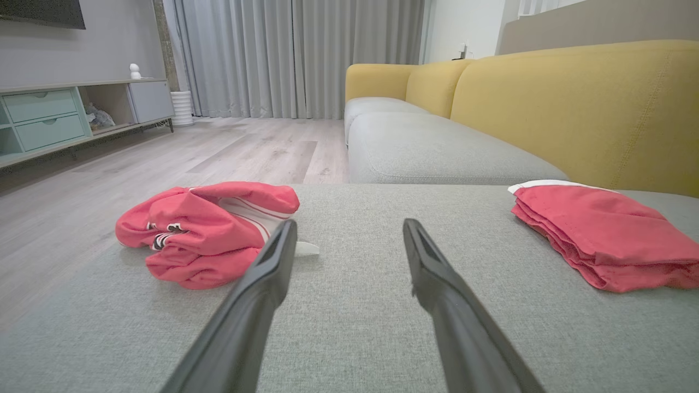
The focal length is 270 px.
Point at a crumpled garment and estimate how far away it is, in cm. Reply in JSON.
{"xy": [207, 232], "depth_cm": 21.4}
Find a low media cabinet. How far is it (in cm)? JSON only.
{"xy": [55, 115], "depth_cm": 147.8}
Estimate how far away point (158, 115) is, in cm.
238.2
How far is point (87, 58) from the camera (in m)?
2.01
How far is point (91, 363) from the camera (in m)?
0.18
